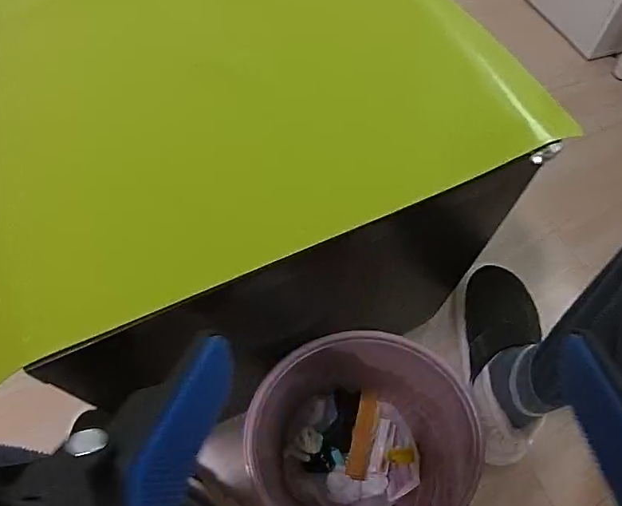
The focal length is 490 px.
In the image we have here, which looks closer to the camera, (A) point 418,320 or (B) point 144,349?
(B) point 144,349

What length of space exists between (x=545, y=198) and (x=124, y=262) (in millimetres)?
719

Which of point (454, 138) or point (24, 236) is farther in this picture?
point (454, 138)

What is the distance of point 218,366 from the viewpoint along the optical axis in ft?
0.368

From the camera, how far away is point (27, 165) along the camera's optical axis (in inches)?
11.84

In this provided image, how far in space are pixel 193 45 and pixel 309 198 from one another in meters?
0.171

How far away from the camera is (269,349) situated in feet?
1.405

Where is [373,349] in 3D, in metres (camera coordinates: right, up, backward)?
(0.057, -0.091, -0.456)

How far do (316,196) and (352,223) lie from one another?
2.9cm

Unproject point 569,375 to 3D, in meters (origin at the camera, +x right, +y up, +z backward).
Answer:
(0.058, -0.029, -0.099)

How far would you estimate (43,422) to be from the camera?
1.894 feet

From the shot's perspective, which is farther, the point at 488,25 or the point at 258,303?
the point at 488,25

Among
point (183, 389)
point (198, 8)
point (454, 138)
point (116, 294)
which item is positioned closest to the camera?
point (183, 389)

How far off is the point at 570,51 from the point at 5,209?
3.774 ft

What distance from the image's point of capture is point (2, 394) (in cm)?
58.7

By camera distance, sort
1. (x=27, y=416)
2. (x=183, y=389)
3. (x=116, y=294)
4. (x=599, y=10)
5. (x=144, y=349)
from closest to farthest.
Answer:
(x=183, y=389) → (x=116, y=294) → (x=144, y=349) → (x=27, y=416) → (x=599, y=10)

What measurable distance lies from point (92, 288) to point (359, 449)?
383 mm

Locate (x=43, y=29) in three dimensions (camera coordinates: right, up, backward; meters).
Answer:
(-0.253, 0.191, -0.365)

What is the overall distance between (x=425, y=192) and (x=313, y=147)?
7.8 cm

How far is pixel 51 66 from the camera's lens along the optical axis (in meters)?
0.344

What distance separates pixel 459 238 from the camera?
15.92 inches

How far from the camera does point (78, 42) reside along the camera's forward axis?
357 mm

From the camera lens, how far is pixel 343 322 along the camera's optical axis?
1.510 feet
